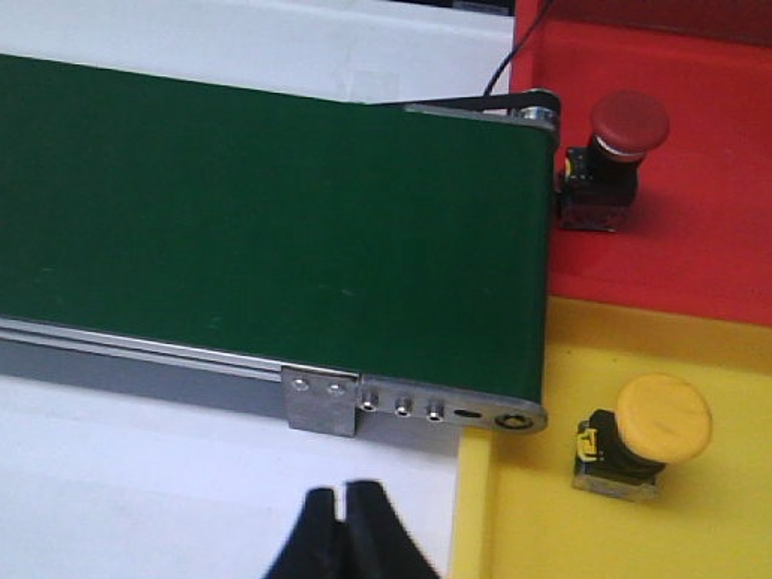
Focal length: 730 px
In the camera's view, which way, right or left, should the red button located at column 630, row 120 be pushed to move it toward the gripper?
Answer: left
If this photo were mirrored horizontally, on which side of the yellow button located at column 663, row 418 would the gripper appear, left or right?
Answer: right
